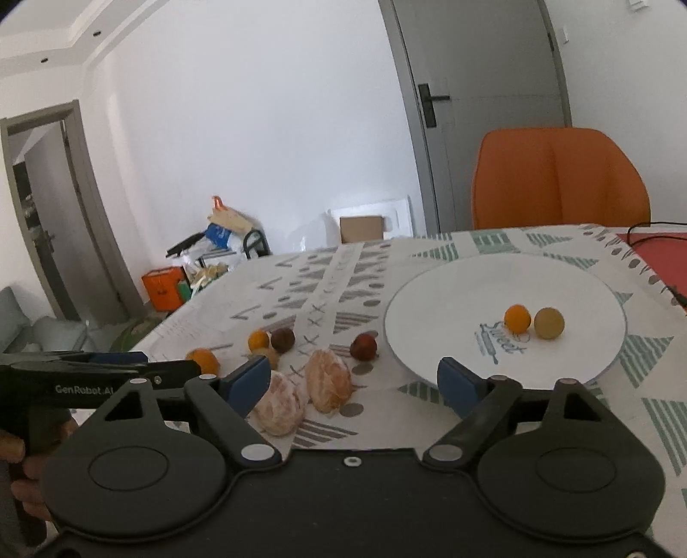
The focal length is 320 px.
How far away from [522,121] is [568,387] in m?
1.719

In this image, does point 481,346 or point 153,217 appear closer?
point 481,346

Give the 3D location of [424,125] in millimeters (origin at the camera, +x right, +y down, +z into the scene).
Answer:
(363, -810, 1475)

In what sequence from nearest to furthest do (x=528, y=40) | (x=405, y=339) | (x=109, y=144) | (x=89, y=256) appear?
(x=405, y=339) → (x=528, y=40) → (x=109, y=144) → (x=89, y=256)

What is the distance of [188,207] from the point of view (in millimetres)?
2055

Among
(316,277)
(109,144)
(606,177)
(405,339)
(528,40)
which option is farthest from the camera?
(109,144)

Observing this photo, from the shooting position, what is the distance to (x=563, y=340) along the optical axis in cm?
22.6

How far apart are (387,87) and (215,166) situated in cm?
118.8

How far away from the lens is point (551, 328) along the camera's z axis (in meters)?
0.229

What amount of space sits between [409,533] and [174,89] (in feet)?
8.059

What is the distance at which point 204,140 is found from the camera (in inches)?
70.70

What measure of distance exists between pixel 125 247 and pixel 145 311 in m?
0.602

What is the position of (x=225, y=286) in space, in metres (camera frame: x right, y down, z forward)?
(-0.223, 0.005, 0.530)

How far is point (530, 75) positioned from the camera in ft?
3.913

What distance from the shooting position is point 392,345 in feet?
0.772

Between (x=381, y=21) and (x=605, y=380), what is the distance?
5.894ft

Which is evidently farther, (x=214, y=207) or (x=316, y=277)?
(x=214, y=207)

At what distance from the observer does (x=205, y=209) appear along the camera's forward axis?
2.032 meters

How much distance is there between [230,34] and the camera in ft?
4.653

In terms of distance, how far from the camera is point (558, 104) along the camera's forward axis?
121.5cm

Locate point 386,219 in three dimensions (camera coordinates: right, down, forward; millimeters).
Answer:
(183, -357, 1748)

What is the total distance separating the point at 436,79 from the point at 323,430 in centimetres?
166.3

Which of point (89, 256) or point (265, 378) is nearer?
point (265, 378)
